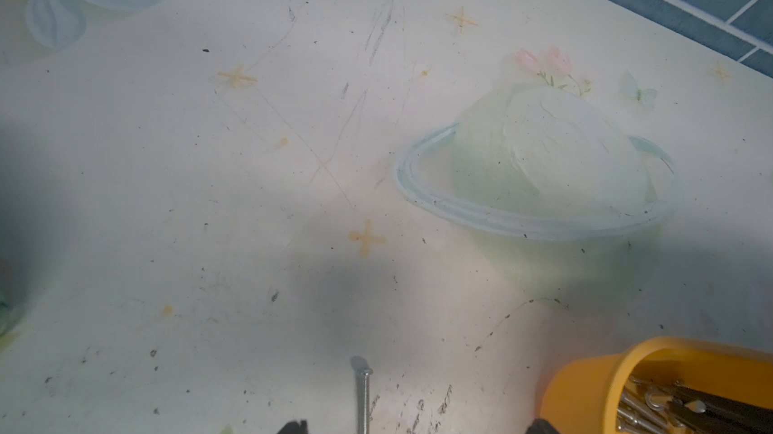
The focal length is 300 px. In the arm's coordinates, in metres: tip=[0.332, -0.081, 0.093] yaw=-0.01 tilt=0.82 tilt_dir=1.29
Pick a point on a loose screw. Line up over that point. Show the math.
Loose screw: at (366, 414)
Going straight down, the gripper lands at: (375, 395)
Gap right in the image ≈ -0.005 m
Gap up in the image ≈ -0.009 m
Image right, in the arm's axes = (cos(yaw), sin(yaw)) = (cos(-0.01), sin(-0.01)) = (1.000, -0.010)
Image up, in the arm's axes = (-sin(yaw), cos(yaw)) = (0.010, 1.000)
Move = gap right * image right + gap up * image up = -0.005 * (1.000, -0.010) + (-0.009) * (0.010, 1.000) = (-0.005, -0.009) m
Target = tip + move = (0.332, -0.081) + (-0.005, -0.009) = (0.327, -0.090) m
Distance to move = sqrt((-0.005)^2 + (-0.009)^2) = 0.010 m
Already lined up (within 0.02 m)? 0.010 < 0.02, so yes
